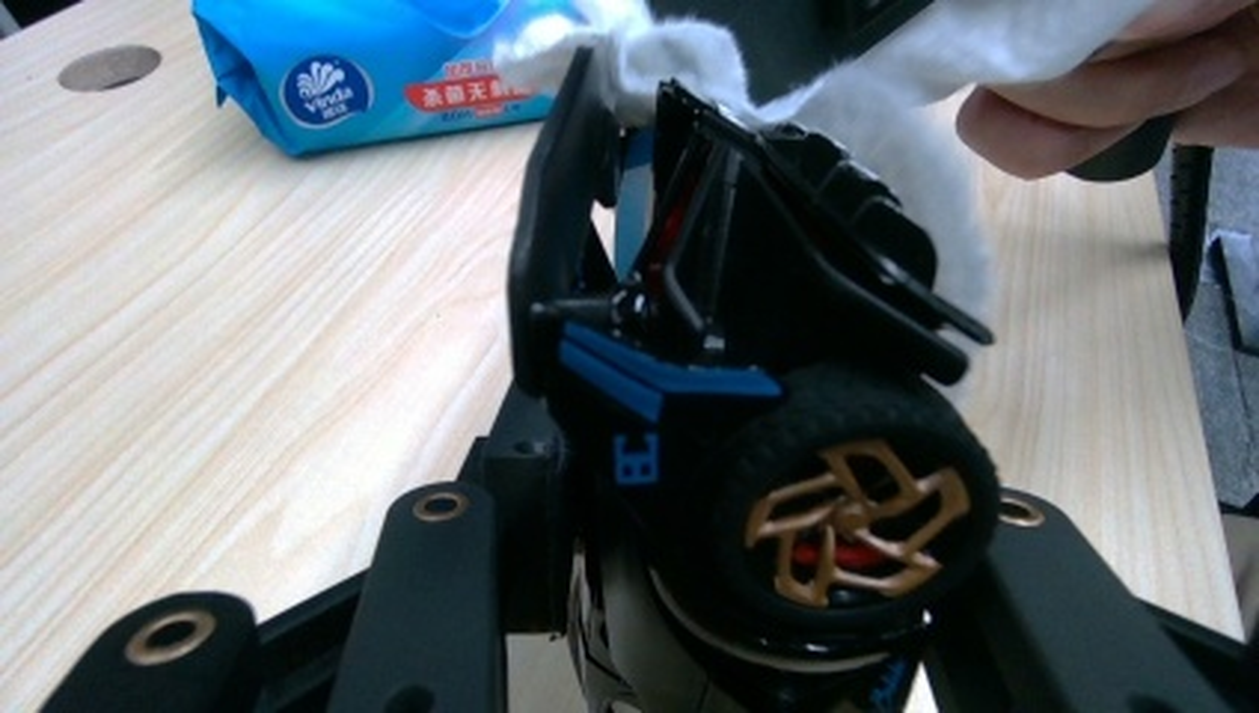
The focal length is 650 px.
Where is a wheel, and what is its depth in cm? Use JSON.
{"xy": [844, 500], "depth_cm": 6.2}
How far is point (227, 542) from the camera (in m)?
0.18
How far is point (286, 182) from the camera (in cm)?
28.3
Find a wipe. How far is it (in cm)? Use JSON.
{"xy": [348, 72], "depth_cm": 26.3}
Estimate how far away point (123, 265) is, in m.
0.25
